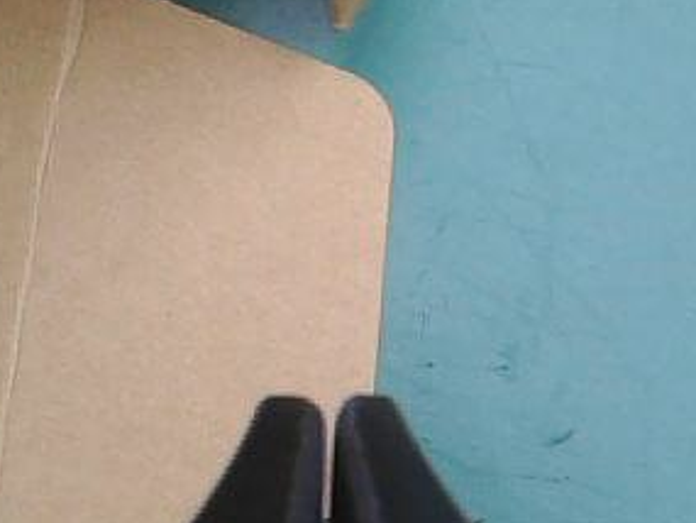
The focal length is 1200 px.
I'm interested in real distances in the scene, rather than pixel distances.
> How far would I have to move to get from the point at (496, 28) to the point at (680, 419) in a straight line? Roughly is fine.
119 millimeters
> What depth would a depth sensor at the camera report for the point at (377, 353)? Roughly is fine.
325 millimeters
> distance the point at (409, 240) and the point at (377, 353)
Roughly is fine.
32 millimeters
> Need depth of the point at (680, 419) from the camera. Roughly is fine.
323 millimeters
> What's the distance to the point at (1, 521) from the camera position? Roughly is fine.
316 millimeters
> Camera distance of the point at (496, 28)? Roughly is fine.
345 millimeters
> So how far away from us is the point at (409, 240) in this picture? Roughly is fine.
332 millimeters
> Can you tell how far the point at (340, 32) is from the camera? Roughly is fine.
345 millimeters
